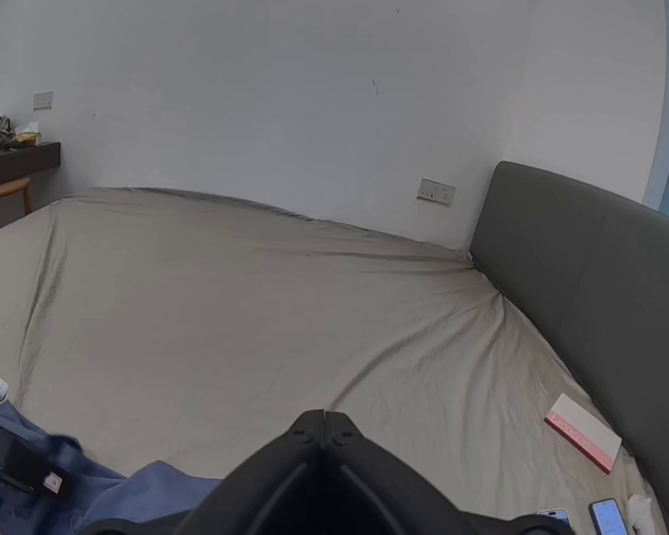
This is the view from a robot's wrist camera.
What's the distance from my viewpoint to the point at x=185, y=274?
74.6 centimetres.
Is the point at x=248, y=313 set back farther from the camera than the point at x=389, y=77?
Nope.
Depth estimate for the point at x=224, y=75, please.
115.6 centimetres.
Is the point at x=282, y=190 more than 72 centimetres from where the picture was taken?
Yep.
